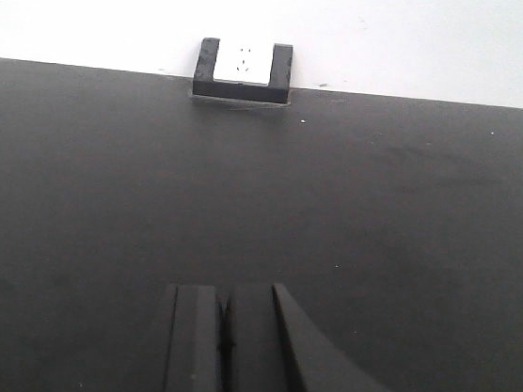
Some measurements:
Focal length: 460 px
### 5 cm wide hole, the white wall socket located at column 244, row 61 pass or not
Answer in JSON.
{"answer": false}

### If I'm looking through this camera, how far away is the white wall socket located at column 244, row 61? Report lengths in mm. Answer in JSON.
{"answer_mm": 713}

